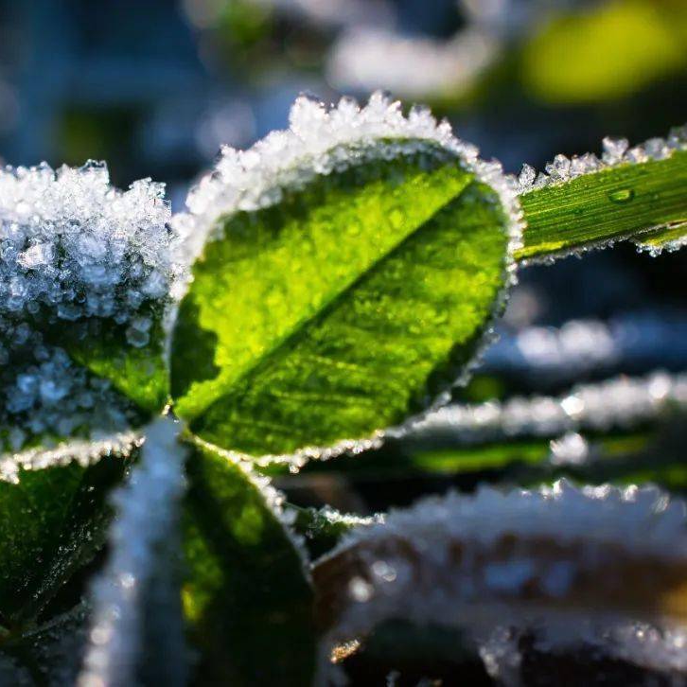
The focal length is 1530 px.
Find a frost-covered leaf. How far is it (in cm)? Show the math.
Location: (338, 278)
Edge pixels: (202, 437), (457, 140)
Size in pixels = sqrt((457 - 202)^2 + (437 - 140)^2) = 391 px
Physical size: about 1.8 cm
Distance from the camera = focal length * physical size / size in pixels = 1530 * 1.8 / 391 = 7.0 cm
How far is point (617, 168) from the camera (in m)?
0.072
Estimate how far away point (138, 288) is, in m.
0.070
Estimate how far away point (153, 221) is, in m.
0.071
